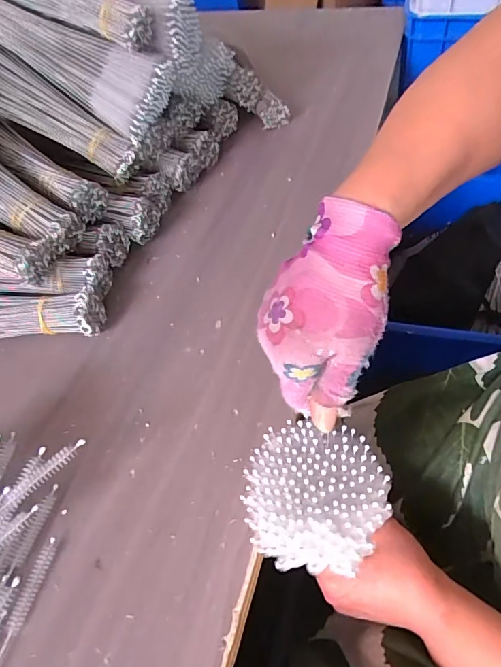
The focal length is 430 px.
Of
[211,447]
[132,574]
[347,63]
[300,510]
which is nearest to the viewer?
[300,510]

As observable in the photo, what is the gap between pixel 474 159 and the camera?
262 mm

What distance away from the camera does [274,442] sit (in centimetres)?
30.0

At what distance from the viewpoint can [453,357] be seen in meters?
0.60

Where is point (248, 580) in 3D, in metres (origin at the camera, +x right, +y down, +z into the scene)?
(0.001, 0.164, 0.287)

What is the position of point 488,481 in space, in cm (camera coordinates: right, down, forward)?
(20.5, 12.8, 35.1)

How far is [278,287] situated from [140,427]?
0.18 metres

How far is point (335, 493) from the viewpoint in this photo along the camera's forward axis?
0.880 feet

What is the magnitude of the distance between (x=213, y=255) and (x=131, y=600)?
326 mm

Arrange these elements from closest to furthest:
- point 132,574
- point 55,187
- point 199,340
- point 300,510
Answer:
point 300,510
point 132,574
point 199,340
point 55,187

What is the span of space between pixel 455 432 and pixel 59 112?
0.54 m

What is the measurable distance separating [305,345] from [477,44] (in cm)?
20.6

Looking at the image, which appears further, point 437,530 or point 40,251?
point 40,251

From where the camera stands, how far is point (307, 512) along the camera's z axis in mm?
266

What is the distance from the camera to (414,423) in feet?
1.33

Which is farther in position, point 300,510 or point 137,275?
point 137,275

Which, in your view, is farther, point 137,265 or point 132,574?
point 137,265

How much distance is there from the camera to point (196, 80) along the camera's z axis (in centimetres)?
56.7

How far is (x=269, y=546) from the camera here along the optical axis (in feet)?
0.88

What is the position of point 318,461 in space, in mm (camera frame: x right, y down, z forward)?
(47, 85, 285)

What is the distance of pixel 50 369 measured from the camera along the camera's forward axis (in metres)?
0.43

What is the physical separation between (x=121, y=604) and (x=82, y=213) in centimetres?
35.8

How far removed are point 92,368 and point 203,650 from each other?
25.1 centimetres
